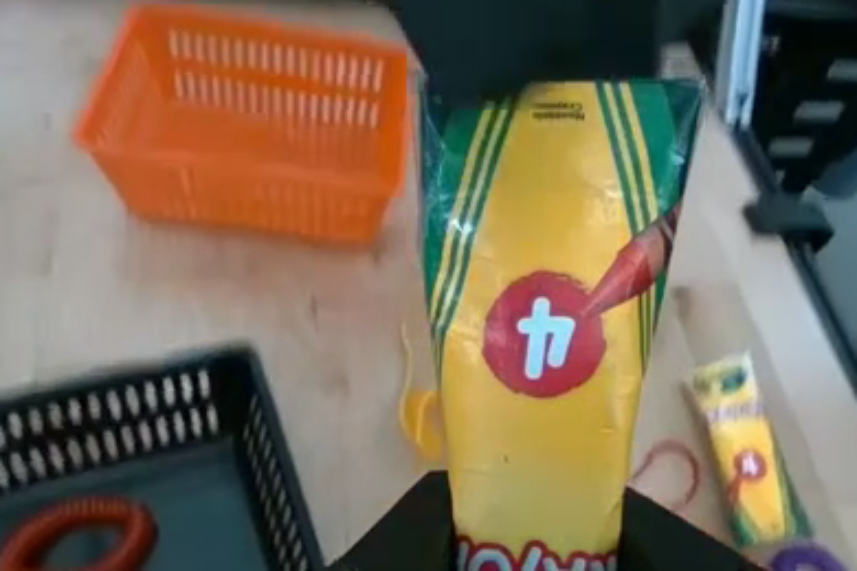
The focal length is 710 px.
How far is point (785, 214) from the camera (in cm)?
45.0
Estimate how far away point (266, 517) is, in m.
0.293
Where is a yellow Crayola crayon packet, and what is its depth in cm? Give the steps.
Pixel: (765, 510)
Endpoints: (713, 364), (775, 540)
Size in the image = sqrt((775 - 713)^2 + (540 - 364)^2) = 187 px
Real size ≈ 8.9 cm
Distance = focal length * real size / size in the image = 710 * 8.9 / 187 = 33.8 cm
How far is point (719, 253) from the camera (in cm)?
43.0
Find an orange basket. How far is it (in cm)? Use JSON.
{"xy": [245, 119], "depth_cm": 41.3}
